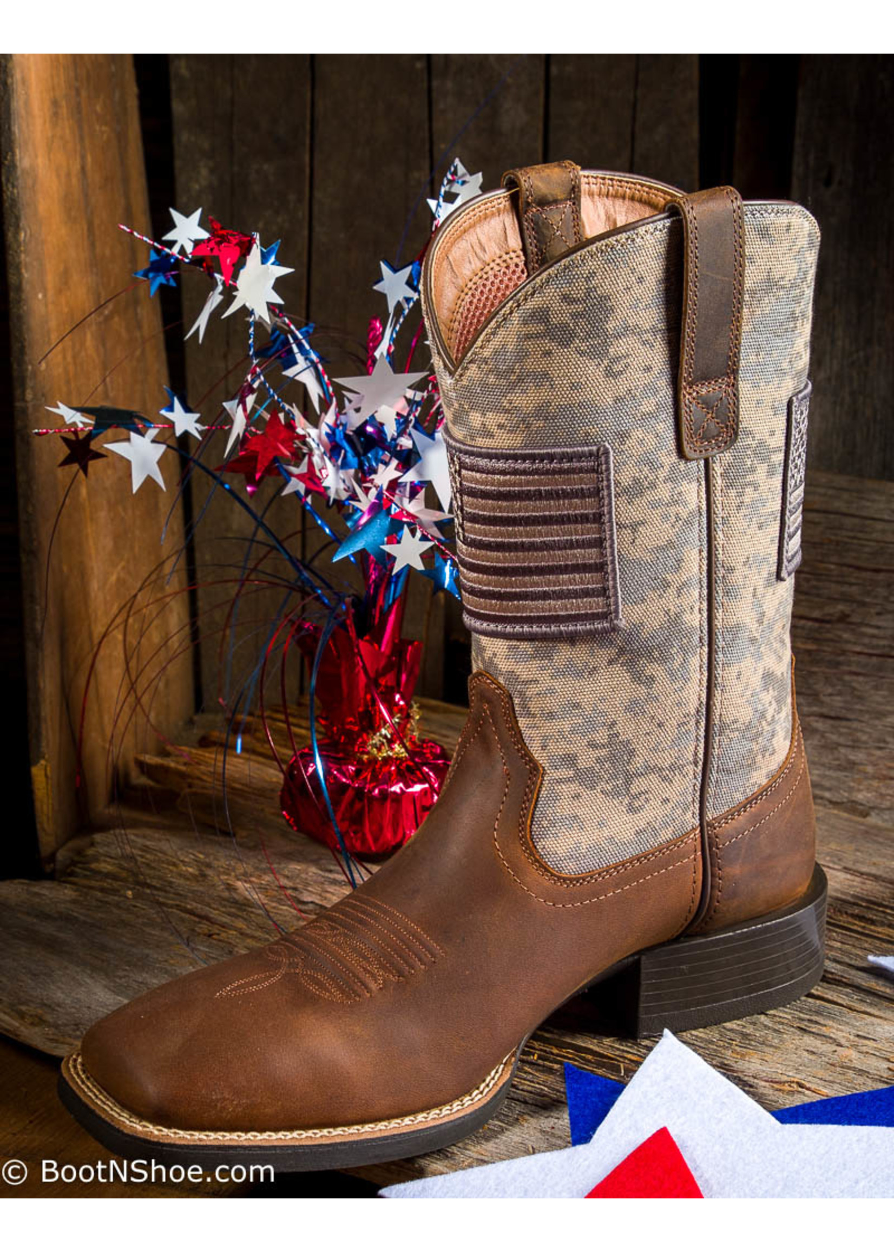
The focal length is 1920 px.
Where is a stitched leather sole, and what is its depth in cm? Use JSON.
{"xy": [629, 990], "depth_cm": 76.5}
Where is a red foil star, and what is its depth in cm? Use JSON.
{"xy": [263, 452], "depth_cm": 84.5}
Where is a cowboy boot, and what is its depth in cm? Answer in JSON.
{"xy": [565, 704], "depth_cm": 71.5}
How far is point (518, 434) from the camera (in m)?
0.692
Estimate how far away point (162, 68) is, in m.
1.073
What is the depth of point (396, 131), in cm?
108.5
